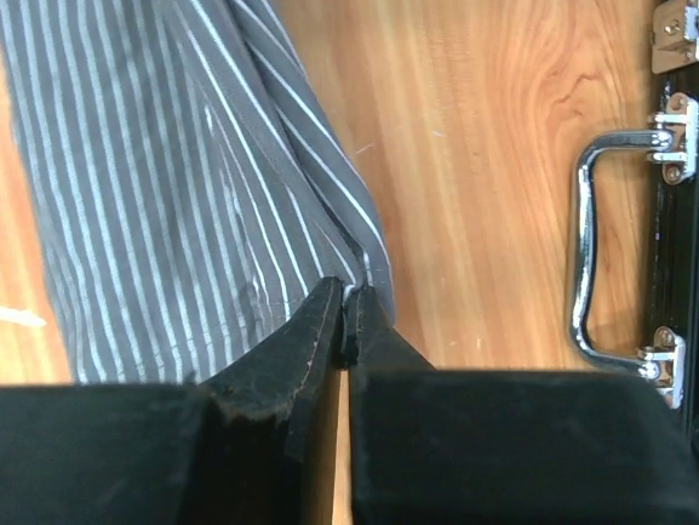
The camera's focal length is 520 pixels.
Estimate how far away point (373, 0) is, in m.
0.213
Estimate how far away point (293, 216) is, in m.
0.194
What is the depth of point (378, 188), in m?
0.220
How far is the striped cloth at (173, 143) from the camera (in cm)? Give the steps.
Real size ≈ 11.5 cm
Endpoints: (27, 175), (322, 111)
Size in pixels = √((322 − 27)² + (175 − 111)²) = 302 px
Distance from the camera = focal length × real size ÷ size in pixels = 520 × 11.5 ÷ 302 = 19.8 cm
